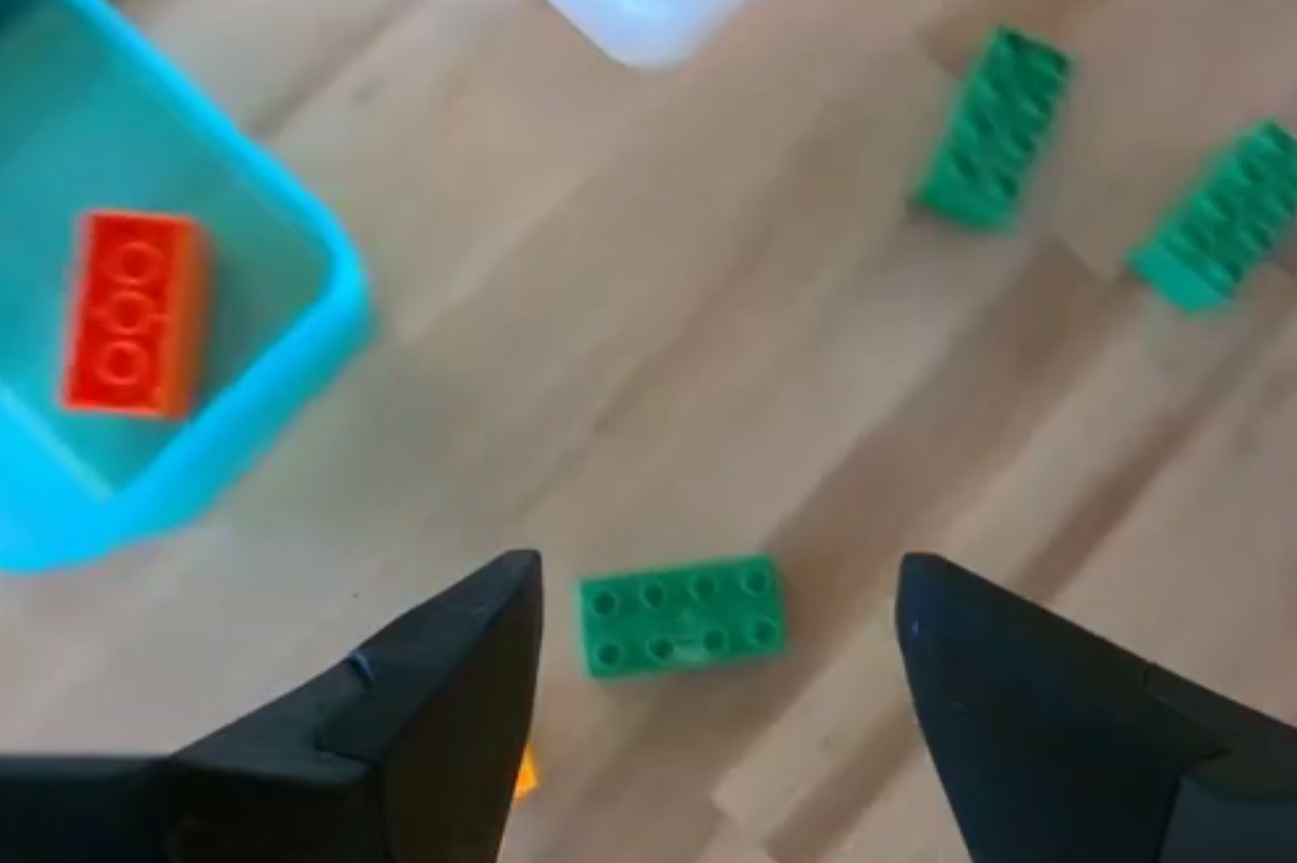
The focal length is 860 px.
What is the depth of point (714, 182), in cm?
30.2
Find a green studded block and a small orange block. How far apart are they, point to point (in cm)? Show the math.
Green studded block: pixel (1235, 217), depth ≈ 28.8 cm
Small orange block: pixel (140, 298), depth ≈ 26.7 cm
Offset across the image ≈ 36.2 cm
Depth offset = 28.8 − 26.7 = 2.1 cm
Straight-line distance = √(offset across the image² + depth offset²) = √(36.2² + 2.1²) = 36.3 cm
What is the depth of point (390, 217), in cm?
29.6
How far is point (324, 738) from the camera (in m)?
0.061
